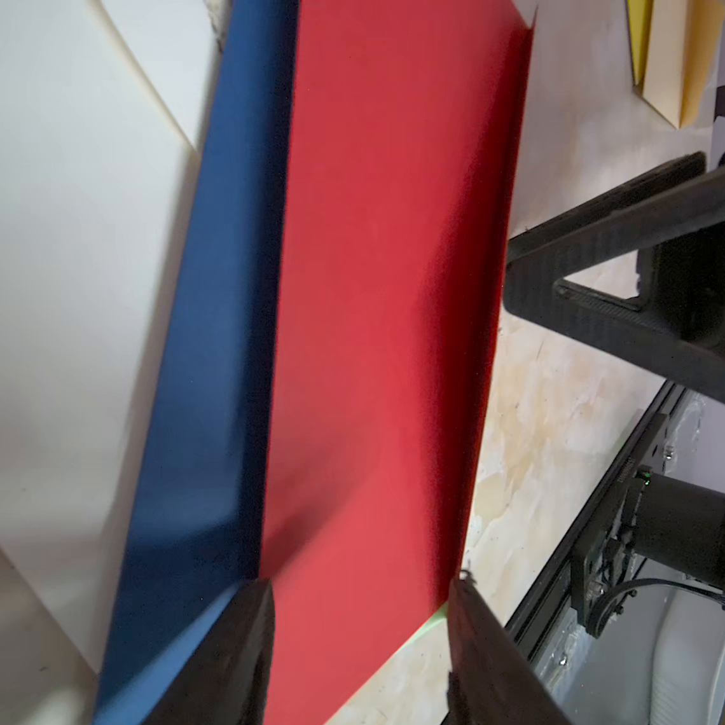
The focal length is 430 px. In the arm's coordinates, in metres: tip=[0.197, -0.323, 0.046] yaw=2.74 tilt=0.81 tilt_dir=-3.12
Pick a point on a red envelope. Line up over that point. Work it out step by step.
Red envelope: pixel (411, 75)
Spot straight below the gripper: (275, 549)
Error right in the image ≈ 0.045 m
Error up in the image ≈ 0.121 m
Image right, in the arm's axes = (cos(yaw), sin(yaw)) = (cos(2.74), sin(2.74)) = (-0.920, 0.391)
Image up, in the arm's axes = (-sin(yaw), cos(yaw)) = (-0.391, -0.920)
Move = error right × image right + error up × image up = 0.045 × (-0.920, 0.391) + 0.121 × (-0.391, -0.920) = (-0.089, -0.094) m
New position = tip + move = (0.197, -0.323) + (-0.089, -0.094) = (0.108, -0.417) m
Length of the move = √((-0.089)² + (-0.094)²) = 0.129 m
Lined up to begin with (within 0.02 m)? 0.129 ≥ 0.02, so no
